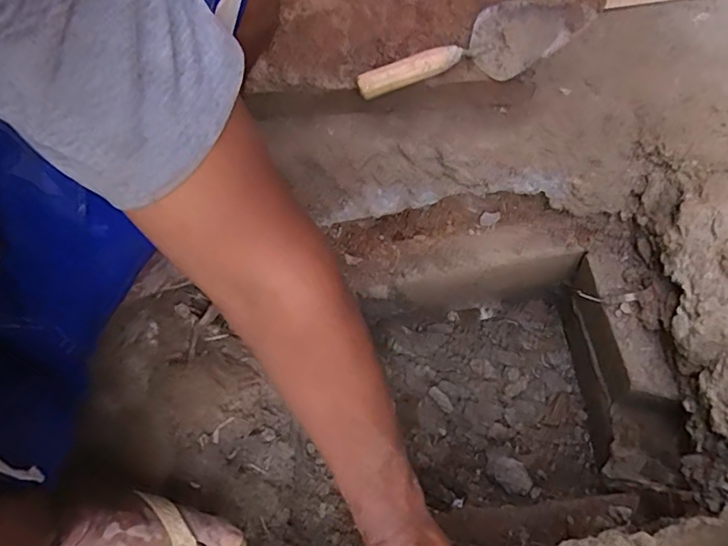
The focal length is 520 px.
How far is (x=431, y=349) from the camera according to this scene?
104.4 cm

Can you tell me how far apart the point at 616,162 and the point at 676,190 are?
91 mm

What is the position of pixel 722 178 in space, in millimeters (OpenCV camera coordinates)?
(475, -124, 656)

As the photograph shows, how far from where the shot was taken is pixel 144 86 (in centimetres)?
23.8

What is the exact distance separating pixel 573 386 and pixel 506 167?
524mm

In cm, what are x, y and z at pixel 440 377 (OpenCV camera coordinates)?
(15.2, 20.5, 102.6)

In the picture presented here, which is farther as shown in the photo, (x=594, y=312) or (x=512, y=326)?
(x=512, y=326)

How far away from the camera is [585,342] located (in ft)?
2.98

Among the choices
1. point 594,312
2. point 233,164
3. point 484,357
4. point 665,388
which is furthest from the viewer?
point 484,357

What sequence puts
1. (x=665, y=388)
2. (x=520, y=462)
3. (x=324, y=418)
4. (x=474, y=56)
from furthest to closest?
(x=520, y=462) > (x=665, y=388) > (x=474, y=56) > (x=324, y=418)

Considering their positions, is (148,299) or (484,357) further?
(484,357)

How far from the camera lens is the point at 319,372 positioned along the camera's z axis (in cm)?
34.3

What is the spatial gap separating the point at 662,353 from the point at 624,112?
350 mm

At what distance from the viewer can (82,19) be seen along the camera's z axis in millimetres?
216

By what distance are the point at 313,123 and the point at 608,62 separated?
45.1 centimetres

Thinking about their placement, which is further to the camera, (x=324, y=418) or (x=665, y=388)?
(x=665, y=388)

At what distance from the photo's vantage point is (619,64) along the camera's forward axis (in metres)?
0.76

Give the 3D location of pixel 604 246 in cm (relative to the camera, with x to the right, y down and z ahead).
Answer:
(38.7, -4.3, 81.4)

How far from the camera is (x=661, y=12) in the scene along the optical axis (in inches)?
29.90

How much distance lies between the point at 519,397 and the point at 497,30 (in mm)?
673

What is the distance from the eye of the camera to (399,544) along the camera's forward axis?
0.41 meters

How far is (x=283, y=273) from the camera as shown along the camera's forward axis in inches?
12.11

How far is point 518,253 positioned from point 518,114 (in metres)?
0.22
